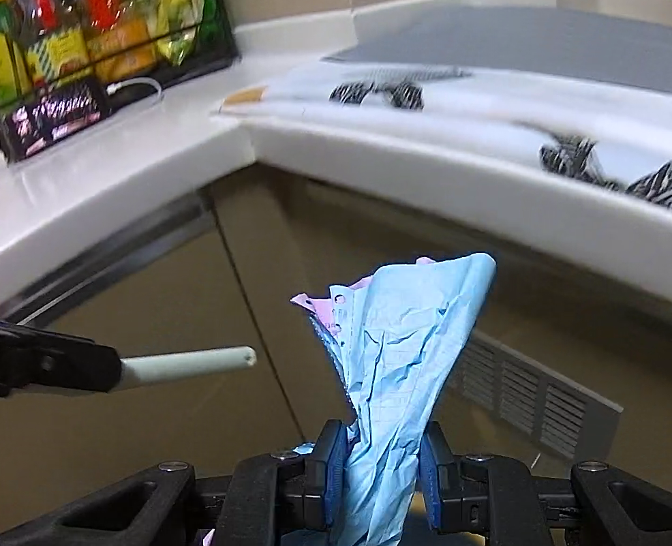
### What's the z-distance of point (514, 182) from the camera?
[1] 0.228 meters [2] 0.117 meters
1

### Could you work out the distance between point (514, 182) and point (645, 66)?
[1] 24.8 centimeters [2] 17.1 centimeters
1

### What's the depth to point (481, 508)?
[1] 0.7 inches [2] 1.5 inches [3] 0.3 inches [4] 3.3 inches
4

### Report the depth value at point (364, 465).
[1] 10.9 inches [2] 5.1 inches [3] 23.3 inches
2

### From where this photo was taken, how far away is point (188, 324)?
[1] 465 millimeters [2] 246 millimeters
1

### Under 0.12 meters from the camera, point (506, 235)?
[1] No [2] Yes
1

